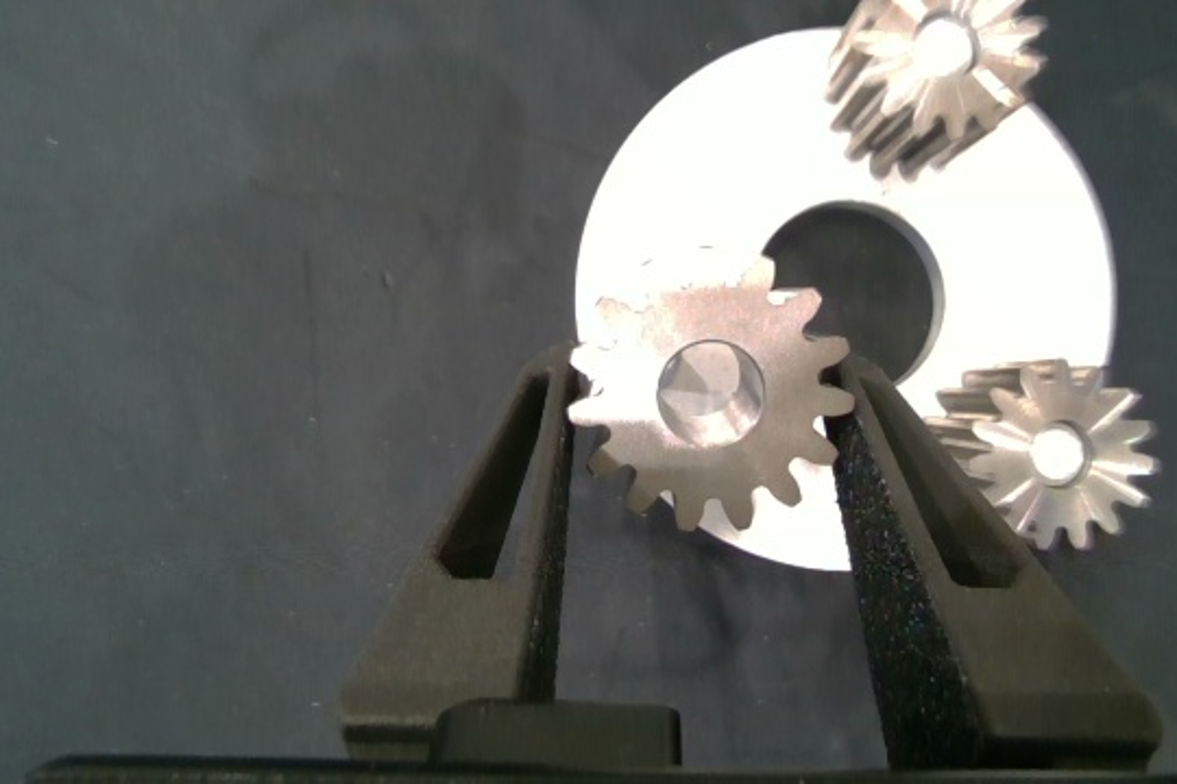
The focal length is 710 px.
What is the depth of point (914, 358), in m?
0.187
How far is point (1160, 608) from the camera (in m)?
0.196
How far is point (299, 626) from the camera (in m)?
0.181
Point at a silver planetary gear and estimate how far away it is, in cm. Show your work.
Position in the image: (733, 438)
Opposite edges: (680, 285), (749, 522)
Apparent span = sqrt((749 - 680)**2 + (522 - 285)**2) = 247 px
Physical span ~ 3.6 cm
Distance from the camera = focal length * physical span / apparent span = 710 * 3.6 / 247 = 10.3 cm
